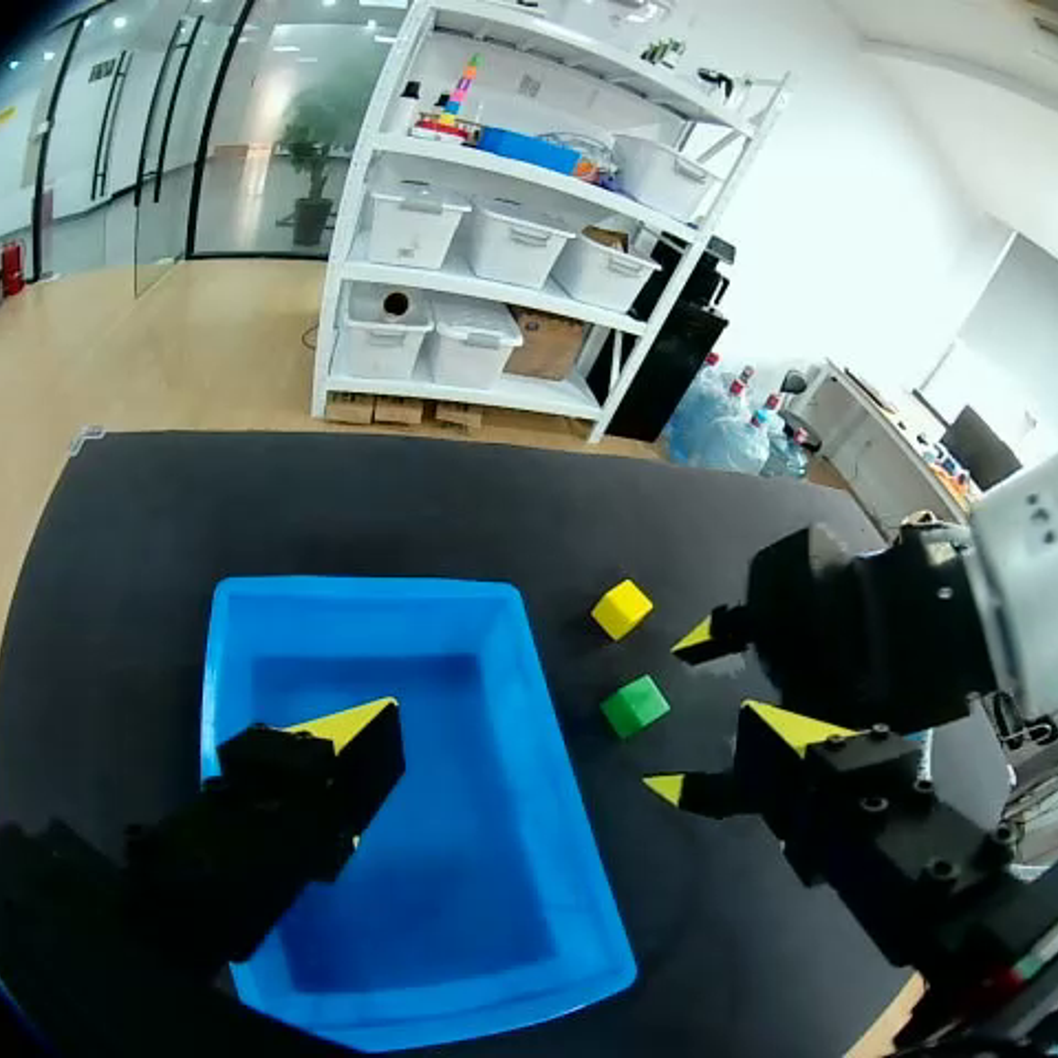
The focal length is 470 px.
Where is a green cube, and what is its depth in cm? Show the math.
Pixel: (638, 704)
Edge pixels: (611, 722), (659, 690)
Size in the image = √((659 − 611)² + (722 − 690)²) = 58 px
Real size ≈ 3.9 cm
Depth = focal length × real size / size in the image = 470 × 3.9 / 58 = 31.6 cm
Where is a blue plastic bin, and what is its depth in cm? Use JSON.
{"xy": [466, 924], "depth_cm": 18.4}
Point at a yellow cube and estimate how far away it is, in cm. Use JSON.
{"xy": [622, 607], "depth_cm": 34.8}
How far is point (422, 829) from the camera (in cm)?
21.3
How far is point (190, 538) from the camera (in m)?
0.256
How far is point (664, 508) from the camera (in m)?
0.504
